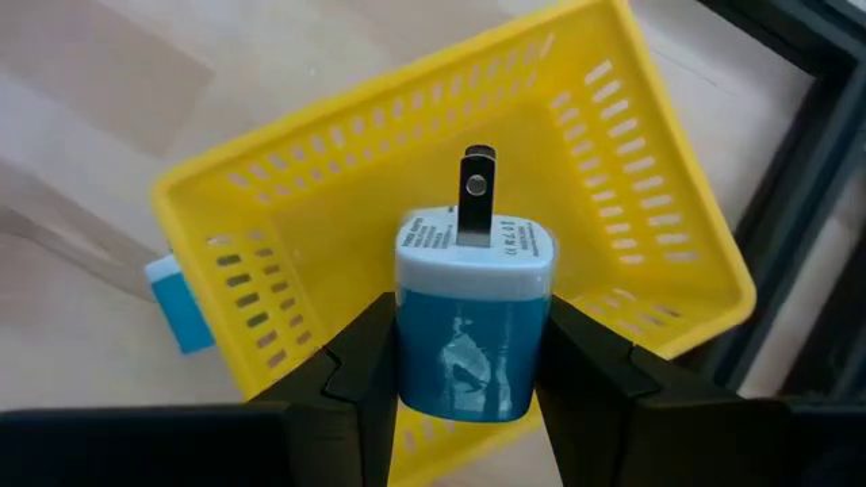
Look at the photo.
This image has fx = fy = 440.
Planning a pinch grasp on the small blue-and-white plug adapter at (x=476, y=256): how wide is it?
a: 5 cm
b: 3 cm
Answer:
b
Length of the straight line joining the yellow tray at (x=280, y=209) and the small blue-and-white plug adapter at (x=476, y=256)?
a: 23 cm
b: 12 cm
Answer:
b
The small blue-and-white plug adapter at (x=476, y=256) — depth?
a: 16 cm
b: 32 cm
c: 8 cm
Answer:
c
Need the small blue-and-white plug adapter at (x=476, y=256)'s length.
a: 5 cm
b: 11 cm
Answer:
a
